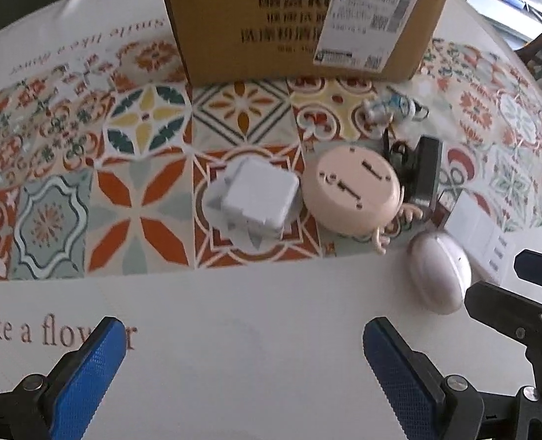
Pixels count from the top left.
Q1. How much is the distance from the round pink toy at (356, 189) to the white flat tray at (478, 236)?
A1. 11.4 cm

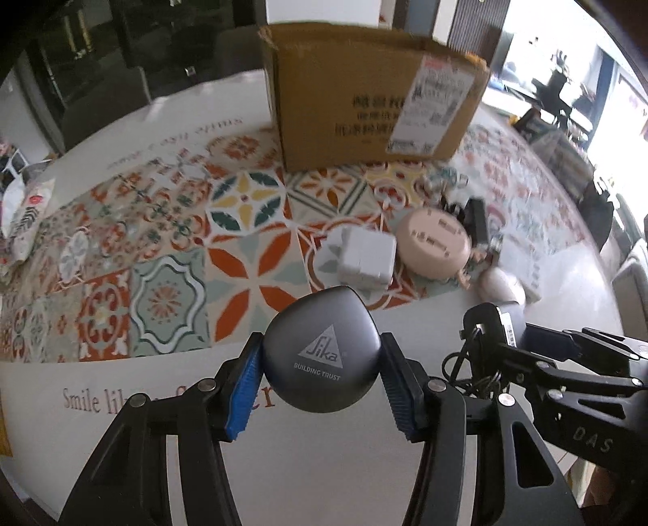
Q2. How much is the distance from the pink round toy at (433, 247) to the white charger at (364, 259)?
A2. 5.8 cm

